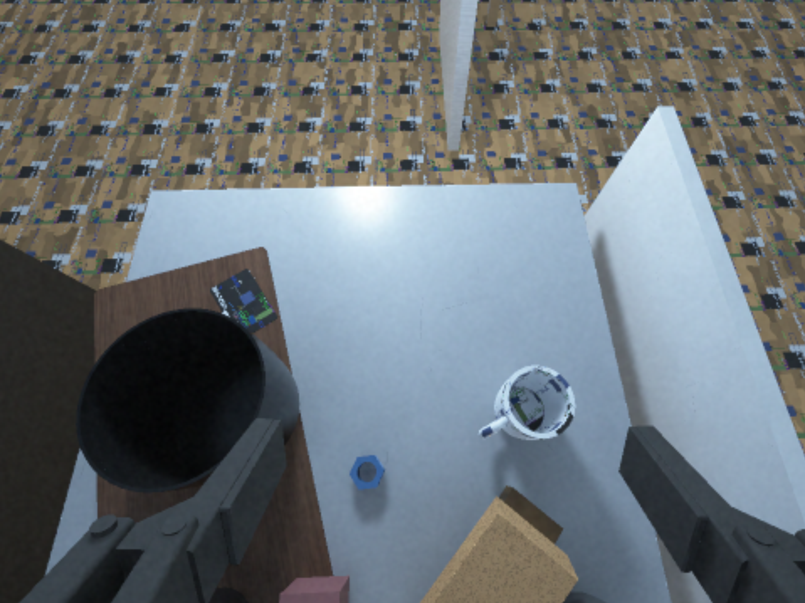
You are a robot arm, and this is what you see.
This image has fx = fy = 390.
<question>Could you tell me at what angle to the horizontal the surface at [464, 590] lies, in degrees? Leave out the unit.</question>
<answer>15</answer>
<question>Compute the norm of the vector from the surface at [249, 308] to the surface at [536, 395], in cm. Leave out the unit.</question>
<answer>37.0</answer>
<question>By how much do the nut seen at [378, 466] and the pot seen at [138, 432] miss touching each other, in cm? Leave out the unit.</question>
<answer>7.8</answer>
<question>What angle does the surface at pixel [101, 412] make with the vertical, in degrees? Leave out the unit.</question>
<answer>1</answer>
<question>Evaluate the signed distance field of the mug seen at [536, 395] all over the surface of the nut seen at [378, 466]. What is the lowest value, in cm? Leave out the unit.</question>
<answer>10.7</answer>
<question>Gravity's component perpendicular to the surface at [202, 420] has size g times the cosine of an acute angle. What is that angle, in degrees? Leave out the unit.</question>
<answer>0</answer>
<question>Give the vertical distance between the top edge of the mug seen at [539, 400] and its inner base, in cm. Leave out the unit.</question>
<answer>7.5</answer>
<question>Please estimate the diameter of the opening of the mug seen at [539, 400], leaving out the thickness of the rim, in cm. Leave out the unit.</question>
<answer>6.1</answer>
